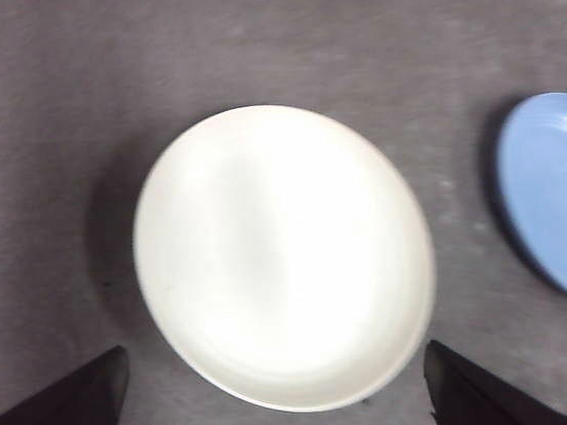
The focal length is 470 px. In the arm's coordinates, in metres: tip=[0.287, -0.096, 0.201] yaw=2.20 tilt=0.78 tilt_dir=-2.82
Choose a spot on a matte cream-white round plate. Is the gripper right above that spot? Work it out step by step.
Matte cream-white round plate: at (285, 255)
Going straight down, the gripper lands at: (195, 397)
Error right in the picture ~ 0.055 m
Error up in the picture ~ 0.095 m
Picture right, in the arm's axes = (cos(yaw), sin(yaw)) = (cos(2.20), sin(2.20)) = (-0.589, 0.808)
Picture up, in the arm's axes = (-sin(yaw), cos(yaw)) = (-0.808, -0.589)
Move = error right * picture right + error up * picture up = 0.055 * (-0.589, 0.808) + 0.095 * (-0.808, -0.589) = (-0.109, -0.012) m
Goal = tip + move = (0.287, -0.096) + (-0.109, -0.012) = (0.178, -0.108) m
Distance to move = sqrt((-0.109)**2 + (-0.012)**2) = 0.110 m
Lined up (within 0.02 m)? 0.110 >= 0.02, so no
